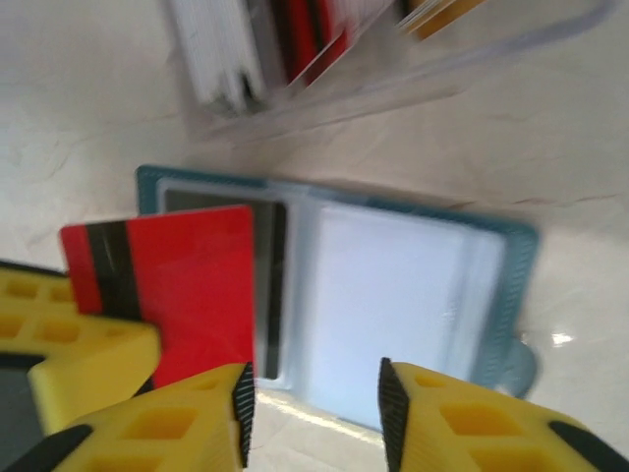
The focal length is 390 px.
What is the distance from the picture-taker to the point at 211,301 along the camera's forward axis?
0.128m

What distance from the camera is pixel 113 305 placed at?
0.116 m

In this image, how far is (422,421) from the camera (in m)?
0.063

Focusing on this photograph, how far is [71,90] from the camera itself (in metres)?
0.186

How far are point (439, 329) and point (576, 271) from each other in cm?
5.0

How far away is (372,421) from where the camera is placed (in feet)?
0.553

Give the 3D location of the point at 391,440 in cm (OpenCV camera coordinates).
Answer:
(1.7, 4.2, 8.0)

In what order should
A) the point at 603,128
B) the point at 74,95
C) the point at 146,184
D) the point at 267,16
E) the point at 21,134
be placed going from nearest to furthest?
the point at 267,16 < the point at 603,128 < the point at 146,184 < the point at 74,95 < the point at 21,134

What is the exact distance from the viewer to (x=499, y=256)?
13.2 cm

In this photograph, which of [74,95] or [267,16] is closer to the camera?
[267,16]

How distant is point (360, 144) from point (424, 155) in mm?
23

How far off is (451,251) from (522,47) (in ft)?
0.220

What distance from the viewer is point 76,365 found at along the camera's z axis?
0.096 m

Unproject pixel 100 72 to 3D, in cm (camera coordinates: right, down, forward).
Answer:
(-9.6, -7.6, 17.6)

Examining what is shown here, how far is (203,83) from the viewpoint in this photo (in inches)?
3.77

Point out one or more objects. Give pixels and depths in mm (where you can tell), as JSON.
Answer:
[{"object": "red card", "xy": [188, 285], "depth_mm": 124}, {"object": "clear rack tray", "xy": [393, 78]}]

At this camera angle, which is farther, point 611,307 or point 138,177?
point 138,177

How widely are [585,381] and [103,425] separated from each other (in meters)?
0.154
